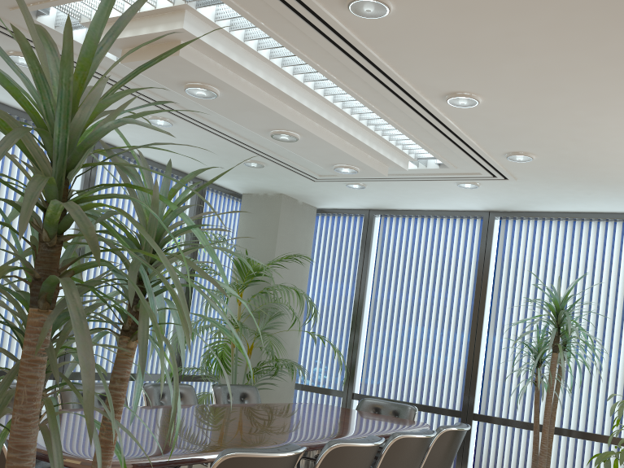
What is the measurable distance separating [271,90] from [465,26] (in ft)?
4.76

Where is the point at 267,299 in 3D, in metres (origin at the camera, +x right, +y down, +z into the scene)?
(-0.53, 0.77, 8.44)

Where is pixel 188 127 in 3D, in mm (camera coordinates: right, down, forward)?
(-1052, -900, 6206)

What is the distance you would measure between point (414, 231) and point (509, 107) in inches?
159

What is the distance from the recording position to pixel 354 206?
885 centimetres

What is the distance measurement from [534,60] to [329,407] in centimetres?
394

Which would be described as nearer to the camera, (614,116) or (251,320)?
(614,116)

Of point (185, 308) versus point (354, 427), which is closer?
point (185, 308)

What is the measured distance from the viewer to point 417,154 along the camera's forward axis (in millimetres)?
6295

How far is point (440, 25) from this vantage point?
371 centimetres

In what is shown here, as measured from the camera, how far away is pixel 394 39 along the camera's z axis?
3.94 m

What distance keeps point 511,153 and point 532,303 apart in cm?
257

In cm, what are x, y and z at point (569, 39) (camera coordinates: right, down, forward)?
(129, -96, 368)

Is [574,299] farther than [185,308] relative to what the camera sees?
Yes

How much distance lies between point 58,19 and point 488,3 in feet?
8.23

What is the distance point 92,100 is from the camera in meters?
1.24

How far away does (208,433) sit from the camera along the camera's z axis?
4.28m

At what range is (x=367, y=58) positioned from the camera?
13.8 feet

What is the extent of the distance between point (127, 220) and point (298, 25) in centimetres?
426

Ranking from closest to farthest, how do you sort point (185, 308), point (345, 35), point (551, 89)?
point (185, 308)
point (345, 35)
point (551, 89)

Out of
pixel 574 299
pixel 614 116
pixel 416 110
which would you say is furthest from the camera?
pixel 574 299

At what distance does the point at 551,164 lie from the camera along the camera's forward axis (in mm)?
5949

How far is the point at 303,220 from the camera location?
29.5 ft
